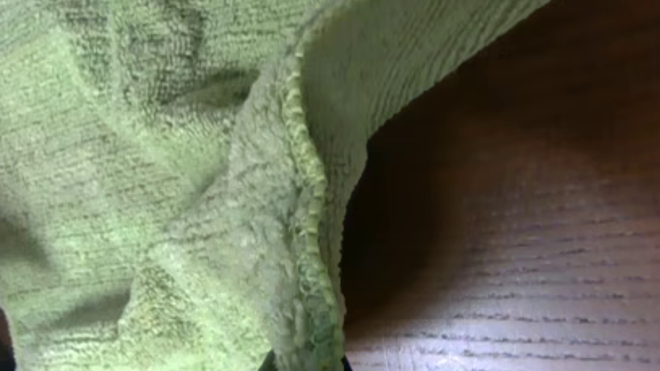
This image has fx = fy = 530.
Could you figure out which of the point at (83, 183) and the point at (172, 266) is farther away?
point at (83, 183)
Find the distance between the point at (462, 128) and the camera. I need it in millimetres. Digits only.
141
How much distance separates the camera from the point at (638, 229) in millimetres? Digits only.
125
Length of the straight line joining the point at (638, 229) and the point at (232, 75) in millimetres? Digits only.
121
